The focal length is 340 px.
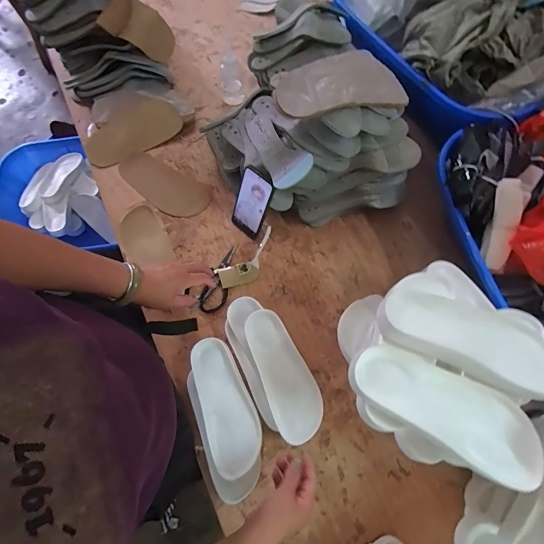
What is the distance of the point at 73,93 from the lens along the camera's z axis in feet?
2.92

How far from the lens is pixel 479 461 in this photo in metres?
0.41

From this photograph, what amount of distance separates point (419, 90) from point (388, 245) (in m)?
0.35

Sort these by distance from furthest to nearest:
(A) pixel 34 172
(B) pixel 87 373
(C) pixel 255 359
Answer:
1. (A) pixel 34 172
2. (C) pixel 255 359
3. (B) pixel 87 373

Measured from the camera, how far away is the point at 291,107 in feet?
1.81

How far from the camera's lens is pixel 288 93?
0.56 metres

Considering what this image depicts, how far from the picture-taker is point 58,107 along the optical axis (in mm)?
1816

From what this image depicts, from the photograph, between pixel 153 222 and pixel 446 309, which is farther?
pixel 153 222

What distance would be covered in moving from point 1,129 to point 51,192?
100.8 centimetres

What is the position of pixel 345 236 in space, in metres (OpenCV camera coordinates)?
(0.174, -0.085, 0.799)

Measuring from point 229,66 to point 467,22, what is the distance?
531 millimetres

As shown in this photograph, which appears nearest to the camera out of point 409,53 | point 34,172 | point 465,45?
point 465,45

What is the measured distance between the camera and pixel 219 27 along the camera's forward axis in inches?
41.89

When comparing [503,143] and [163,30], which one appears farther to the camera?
[163,30]

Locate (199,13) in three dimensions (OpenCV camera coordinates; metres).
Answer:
(-0.233, -0.826, 1.080)

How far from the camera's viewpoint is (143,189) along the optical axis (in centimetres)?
82.8

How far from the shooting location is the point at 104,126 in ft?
2.80

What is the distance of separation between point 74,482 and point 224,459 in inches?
16.50

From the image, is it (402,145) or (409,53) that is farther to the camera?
(409,53)

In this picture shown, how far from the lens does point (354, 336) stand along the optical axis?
61.7 cm

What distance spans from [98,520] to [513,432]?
462 millimetres

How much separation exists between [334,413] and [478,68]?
2.760ft

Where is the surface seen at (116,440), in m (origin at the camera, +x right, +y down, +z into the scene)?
(-0.117, 0.126, 0.253)
